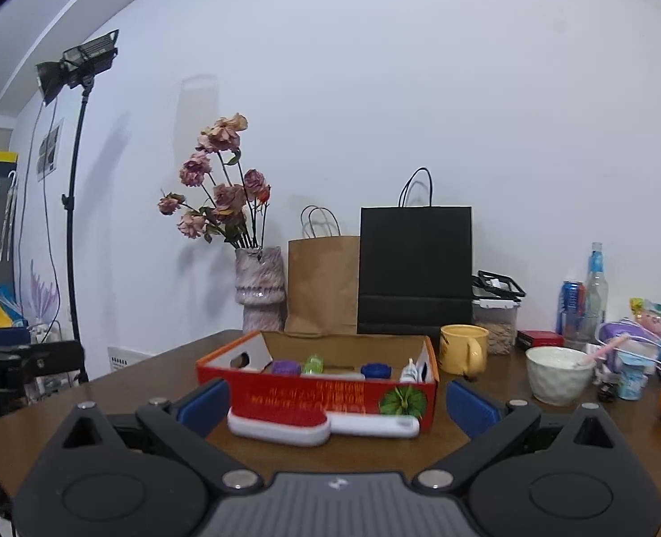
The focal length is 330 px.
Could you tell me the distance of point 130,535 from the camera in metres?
0.03

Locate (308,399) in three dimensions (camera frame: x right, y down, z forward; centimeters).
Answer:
(-2.9, 16.4, 39.4)

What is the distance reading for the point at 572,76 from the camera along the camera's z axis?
629 mm

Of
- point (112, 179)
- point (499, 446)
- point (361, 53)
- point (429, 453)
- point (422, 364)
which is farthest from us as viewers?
point (112, 179)

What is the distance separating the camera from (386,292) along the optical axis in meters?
0.73

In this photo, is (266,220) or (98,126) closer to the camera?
(266,220)

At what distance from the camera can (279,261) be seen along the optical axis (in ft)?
2.86

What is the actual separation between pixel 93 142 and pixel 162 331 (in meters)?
1.06

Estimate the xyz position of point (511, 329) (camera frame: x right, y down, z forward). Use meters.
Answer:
(0.399, 0.127, 0.649)

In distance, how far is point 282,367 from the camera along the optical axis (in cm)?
56.4

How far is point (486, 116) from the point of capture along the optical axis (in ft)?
2.40

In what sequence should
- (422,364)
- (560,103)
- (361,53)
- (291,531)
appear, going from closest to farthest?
(291,531) < (422,364) < (560,103) < (361,53)

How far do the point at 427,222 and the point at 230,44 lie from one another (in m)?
0.98

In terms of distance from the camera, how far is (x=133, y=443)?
0.07 m

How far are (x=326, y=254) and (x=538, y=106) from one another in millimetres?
705

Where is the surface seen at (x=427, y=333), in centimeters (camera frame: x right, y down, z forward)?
(21.2, 14.0, 69.7)

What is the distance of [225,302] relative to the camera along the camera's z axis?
101.7 cm

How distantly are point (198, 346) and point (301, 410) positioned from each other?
487 mm

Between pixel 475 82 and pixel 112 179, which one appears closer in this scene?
pixel 475 82

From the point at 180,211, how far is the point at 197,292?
0.29 metres

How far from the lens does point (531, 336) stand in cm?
64.8

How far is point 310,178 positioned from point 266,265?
0.27 metres

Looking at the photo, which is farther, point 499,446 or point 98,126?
point 98,126
